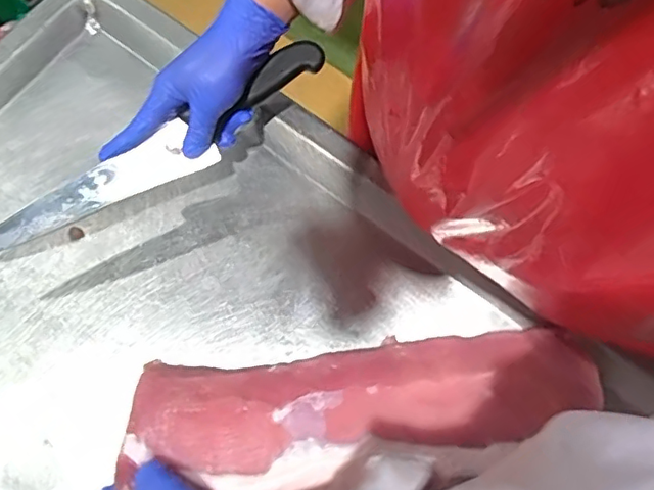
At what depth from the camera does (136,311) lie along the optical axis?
54.0cm

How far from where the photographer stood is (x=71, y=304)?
540 mm

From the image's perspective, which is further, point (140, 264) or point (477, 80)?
point (140, 264)

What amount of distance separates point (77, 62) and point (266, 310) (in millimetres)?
343

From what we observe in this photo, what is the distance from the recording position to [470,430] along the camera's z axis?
1.527 ft

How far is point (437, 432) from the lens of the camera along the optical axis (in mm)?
464

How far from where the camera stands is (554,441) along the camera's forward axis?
0.966 feet

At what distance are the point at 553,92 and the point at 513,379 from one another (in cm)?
30.3

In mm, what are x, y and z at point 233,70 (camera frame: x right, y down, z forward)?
(-77, -143, 467)

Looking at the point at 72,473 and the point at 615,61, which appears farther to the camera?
the point at 72,473

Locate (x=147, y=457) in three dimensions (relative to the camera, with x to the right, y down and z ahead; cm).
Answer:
(-14.4, 17.1, 45.5)

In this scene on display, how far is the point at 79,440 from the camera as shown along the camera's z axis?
0.511 meters

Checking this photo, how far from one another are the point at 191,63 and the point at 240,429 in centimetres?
30.2

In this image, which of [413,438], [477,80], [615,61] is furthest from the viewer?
[413,438]

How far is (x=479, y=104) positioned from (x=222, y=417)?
0.317 metres

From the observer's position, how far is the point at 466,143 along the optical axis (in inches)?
12.34

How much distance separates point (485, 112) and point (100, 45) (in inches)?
19.40

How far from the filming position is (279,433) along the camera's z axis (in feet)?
1.496

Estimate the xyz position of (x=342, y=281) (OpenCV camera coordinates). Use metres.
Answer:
(0.015, 0.035, 0.552)

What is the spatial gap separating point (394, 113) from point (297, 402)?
0.242 m

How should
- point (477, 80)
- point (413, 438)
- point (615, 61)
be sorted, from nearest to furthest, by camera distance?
point (615, 61) → point (477, 80) → point (413, 438)

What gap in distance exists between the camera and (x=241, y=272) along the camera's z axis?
1.809 feet

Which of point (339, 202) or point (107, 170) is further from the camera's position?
point (339, 202)
